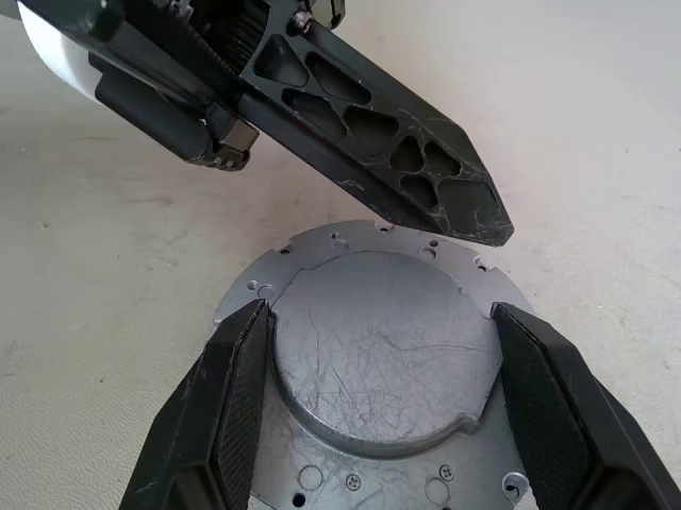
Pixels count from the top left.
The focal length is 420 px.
the point at <469, 334> observed depth = 4 in
the point at <251, 44> depth value = 3 in
depth of the point at <59, 239> = 6 in
farther item, the point at <49, 344> vs the point at <579, 392> = the point at <49, 344>
the point at <479, 192> range from camera = 4 in
Euclidean the point at <251, 44>–the point at <59, 239> = 5 in
direct distance the point at <244, 427>–the point at <579, 392> = 2 in
